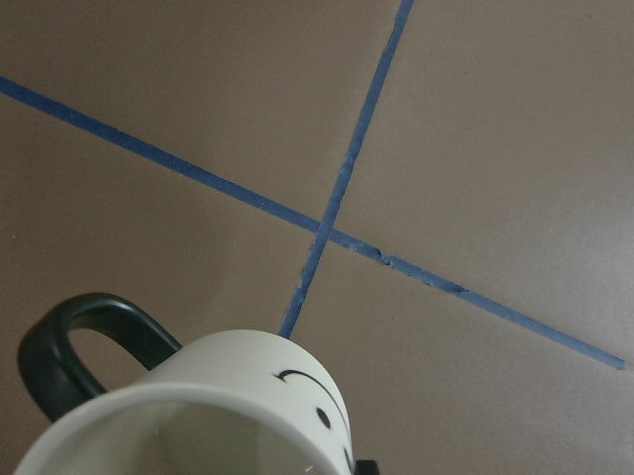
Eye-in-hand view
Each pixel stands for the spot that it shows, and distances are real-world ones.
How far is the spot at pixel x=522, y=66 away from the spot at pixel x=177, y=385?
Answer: Roughly 418 mm
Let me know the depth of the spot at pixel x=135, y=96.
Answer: Roughly 312 mm
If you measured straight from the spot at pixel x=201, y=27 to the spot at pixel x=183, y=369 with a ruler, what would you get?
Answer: Roughly 283 mm
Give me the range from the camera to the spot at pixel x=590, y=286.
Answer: Roughly 413 mm
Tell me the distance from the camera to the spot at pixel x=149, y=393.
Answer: Roughly 111 mm
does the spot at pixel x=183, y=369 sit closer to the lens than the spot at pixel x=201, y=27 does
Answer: Yep
